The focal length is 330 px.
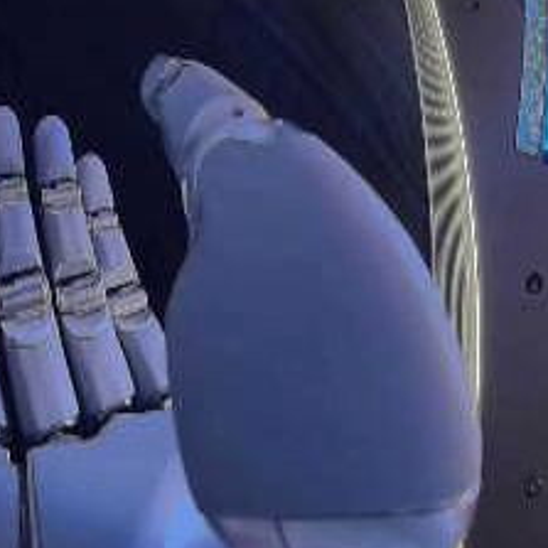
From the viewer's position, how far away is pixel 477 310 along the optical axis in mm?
1459

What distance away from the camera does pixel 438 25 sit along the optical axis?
180.0 cm

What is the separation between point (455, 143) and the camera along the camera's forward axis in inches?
64.22

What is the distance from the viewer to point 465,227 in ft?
5.109

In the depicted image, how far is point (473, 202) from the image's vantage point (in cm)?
156.2
